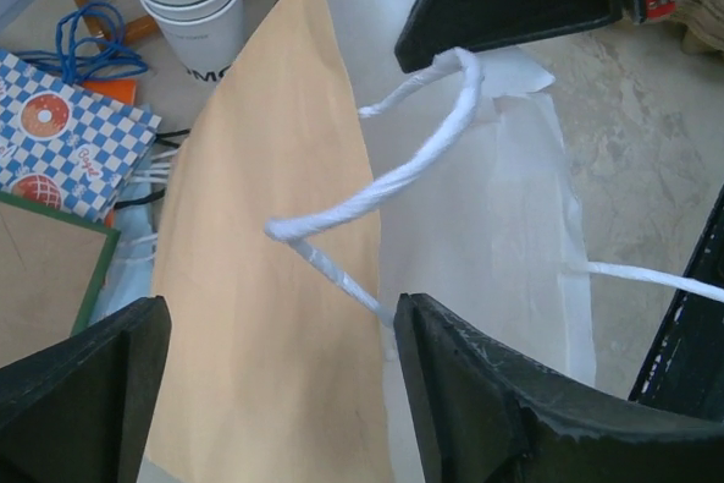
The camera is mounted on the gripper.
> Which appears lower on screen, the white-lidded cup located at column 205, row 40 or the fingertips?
the fingertips
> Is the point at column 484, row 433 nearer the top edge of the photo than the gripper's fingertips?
no
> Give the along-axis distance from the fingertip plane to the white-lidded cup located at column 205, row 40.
334 millimeters
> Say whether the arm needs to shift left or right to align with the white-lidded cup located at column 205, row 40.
left
